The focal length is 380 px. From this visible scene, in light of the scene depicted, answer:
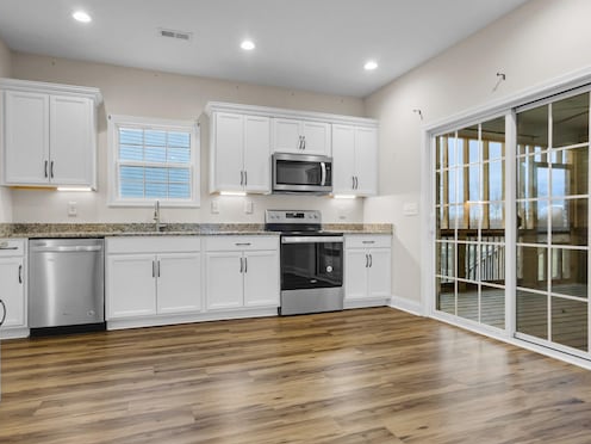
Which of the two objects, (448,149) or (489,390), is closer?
(489,390)

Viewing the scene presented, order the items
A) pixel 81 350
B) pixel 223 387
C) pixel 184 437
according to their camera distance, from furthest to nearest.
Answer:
pixel 81 350 → pixel 223 387 → pixel 184 437

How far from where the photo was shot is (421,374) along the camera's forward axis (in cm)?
253

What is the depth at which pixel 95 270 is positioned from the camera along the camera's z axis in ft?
11.3

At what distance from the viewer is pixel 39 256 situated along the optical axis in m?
3.28

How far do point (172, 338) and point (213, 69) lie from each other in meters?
2.92

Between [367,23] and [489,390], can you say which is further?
[367,23]

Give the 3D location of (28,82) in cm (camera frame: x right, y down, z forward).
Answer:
(-253, -131, 348)

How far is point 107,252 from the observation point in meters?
3.49

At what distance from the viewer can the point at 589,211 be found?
2.77m

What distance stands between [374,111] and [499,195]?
218cm

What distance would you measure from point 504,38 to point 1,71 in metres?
4.57

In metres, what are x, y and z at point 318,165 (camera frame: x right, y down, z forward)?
(0.27, -0.68, 4.61)

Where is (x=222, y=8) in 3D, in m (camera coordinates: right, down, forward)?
(-0.61, -1.75, 3.12)

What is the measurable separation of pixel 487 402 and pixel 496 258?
5.44 ft

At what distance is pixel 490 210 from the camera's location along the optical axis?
3561 millimetres

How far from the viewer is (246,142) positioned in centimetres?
433

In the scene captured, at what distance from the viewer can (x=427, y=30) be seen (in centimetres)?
358

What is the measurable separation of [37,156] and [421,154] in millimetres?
3918

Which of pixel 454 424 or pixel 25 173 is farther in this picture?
pixel 25 173

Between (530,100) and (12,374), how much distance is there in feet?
14.1

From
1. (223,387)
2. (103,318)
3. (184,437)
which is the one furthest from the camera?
(103,318)

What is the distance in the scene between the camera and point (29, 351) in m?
2.88
